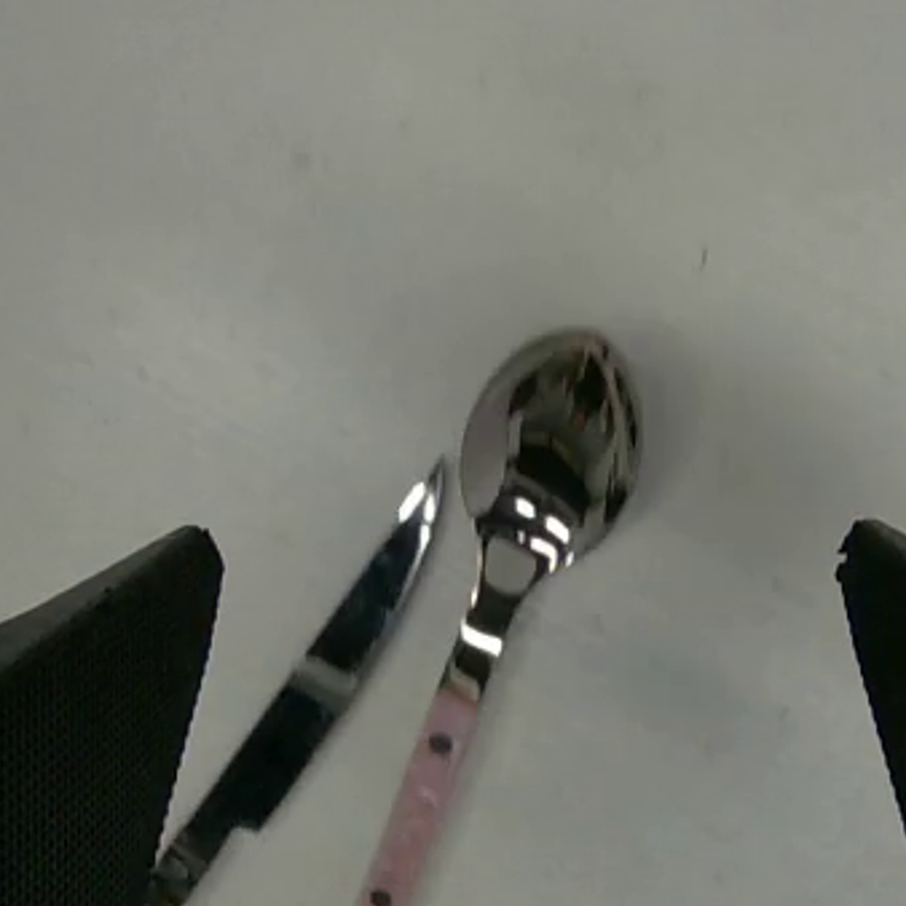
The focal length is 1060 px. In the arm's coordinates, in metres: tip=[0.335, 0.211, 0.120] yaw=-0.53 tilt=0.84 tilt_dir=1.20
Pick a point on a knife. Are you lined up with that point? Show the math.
Knife: pixel (309, 684)
Spot straight below the gripper: (604, 454)
Gap right in the image ≈ -0.077 m
Gap up in the image ≈ -0.062 m
Image right, in the arm's axes = (cos(yaw), sin(yaw)) = (cos(-0.53), sin(-0.53)) = (0.863, -0.506)
Image up, in the arm's axes = (-sin(yaw), cos(yaw)) = (0.506, 0.863)
Move = gap right · image right + gap up · image up = -0.077 · (0.863, -0.506) + (-0.062) · (0.506, 0.863) = (-0.098, -0.015) m
New position = tip + move = (0.335, 0.211) + (-0.098, -0.015) = (0.237, 0.196) m
Distance to move = √((-0.098)² + (-0.015)²) = 0.099 m
Lined up (within 0.02 m)? 0.099 ≥ 0.02, so no
